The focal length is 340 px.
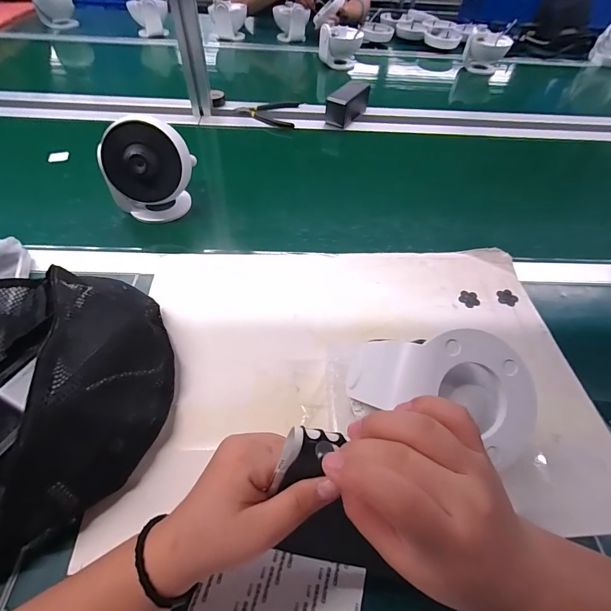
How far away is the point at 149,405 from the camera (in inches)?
12.48

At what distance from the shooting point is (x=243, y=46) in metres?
1.146

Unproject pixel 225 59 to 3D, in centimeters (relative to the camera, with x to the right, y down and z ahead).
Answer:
(-27.0, -82.5, 114.8)

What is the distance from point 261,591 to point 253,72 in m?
1.415

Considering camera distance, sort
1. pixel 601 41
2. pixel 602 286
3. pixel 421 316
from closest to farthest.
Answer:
1. pixel 421 316
2. pixel 602 286
3. pixel 601 41

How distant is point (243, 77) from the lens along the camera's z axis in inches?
47.76

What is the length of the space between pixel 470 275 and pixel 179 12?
0.696m

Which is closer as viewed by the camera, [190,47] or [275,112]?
[190,47]

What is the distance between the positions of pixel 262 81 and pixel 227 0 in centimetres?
23.7

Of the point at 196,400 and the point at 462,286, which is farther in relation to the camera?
the point at 462,286

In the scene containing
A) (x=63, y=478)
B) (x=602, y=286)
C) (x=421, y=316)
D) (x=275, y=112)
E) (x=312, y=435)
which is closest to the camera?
(x=312, y=435)

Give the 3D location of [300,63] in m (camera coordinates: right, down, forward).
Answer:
(-0.018, -0.844, 1.196)

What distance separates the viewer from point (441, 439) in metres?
0.164

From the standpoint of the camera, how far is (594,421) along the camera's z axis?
0.354m

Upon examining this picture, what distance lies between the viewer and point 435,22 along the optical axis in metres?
1.237

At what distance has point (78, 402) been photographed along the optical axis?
0.884ft

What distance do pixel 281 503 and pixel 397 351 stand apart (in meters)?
0.122

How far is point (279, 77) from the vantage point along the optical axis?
1.229m

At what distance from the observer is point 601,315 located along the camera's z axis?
45.0cm

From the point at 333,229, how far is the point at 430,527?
1.463 ft

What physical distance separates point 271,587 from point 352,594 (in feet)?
0.203

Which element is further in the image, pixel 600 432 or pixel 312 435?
pixel 600 432

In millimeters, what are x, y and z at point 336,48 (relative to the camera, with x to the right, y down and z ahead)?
(88, -723, 963)
